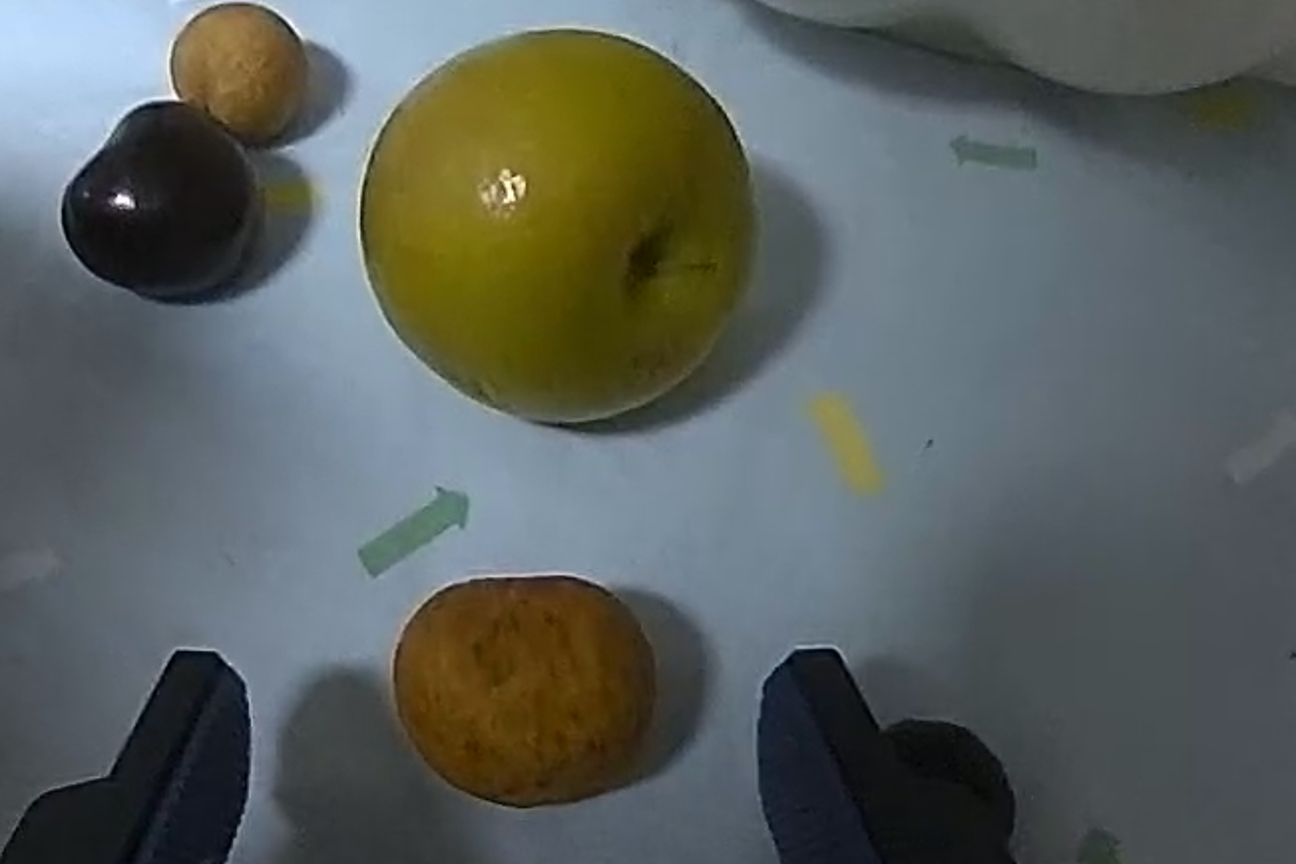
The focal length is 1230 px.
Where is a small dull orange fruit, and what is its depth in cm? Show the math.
Pixel: (522, 689)
Endpoints: (391, 692), (659, 692)
Span in the image = 659 - 391 = 268 px
Physical span ≈ 2.8 cm
Distance from the camera = focal length × physical span / span in the image = 1230 × 2.8 / 268 = 12.9 cm
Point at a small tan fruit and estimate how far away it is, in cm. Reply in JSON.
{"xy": [239, 68], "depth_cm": 18.5}
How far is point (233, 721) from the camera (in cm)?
10.8
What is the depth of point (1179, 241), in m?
0.173
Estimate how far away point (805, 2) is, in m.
0.179
